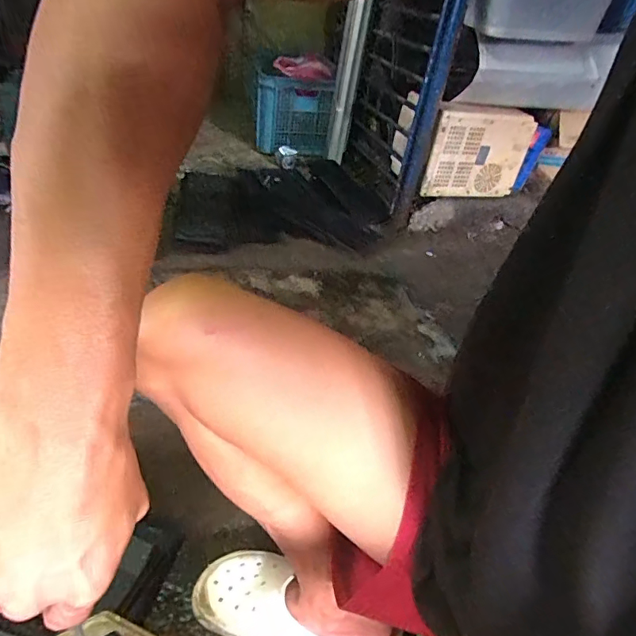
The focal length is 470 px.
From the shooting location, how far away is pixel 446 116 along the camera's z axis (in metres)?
1.379

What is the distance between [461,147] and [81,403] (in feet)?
4.817

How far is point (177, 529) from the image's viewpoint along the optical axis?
691 mm

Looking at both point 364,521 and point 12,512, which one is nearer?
point 12,512

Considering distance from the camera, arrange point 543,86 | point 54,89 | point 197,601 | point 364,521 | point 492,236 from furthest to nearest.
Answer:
point 492,236 → point 543,86 → point 197,601 → point 364,521 → point 54,89

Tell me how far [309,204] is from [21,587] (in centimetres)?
160.1

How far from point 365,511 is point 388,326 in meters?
0.770

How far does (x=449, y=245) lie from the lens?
1592 millimetres

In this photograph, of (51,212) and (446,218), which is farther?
(446,218)

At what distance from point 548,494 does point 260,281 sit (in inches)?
41.64

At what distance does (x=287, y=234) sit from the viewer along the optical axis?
1.470 metres

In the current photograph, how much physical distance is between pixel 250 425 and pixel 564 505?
9.04 inches

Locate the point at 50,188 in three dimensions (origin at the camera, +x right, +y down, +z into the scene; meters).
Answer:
(-0.113, -0.055, 0.197)

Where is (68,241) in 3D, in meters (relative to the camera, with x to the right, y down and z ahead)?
(-0.106, -0.033, 0.199)

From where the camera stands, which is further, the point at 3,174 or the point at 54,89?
the point at 3,174

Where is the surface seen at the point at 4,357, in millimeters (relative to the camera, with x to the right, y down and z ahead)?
(-137, 17, 205)

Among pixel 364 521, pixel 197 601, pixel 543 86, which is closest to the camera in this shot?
pixel 364 521

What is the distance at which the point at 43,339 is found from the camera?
0.668ft

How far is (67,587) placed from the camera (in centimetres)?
21.8

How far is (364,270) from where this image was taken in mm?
1429

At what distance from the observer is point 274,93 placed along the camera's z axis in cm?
181.2

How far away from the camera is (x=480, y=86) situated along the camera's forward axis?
1.363 meters

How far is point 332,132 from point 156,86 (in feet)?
5.896
